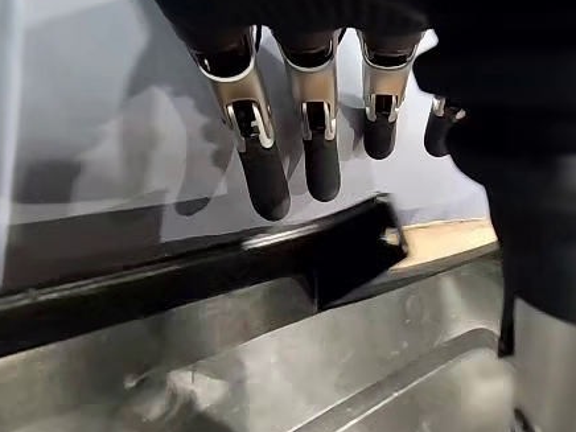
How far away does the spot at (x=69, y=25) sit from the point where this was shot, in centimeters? Close to 14.5 centimeters.
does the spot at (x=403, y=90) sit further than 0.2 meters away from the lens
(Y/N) N
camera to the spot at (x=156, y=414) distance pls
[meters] Depth: 0.115 meters.
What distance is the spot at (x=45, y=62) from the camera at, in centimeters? Estimated at 14.3 centimeters.
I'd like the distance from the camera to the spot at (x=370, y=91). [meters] Maybe 0.149 meters.
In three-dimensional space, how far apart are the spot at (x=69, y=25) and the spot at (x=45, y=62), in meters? Estimated: 0.014 meters.
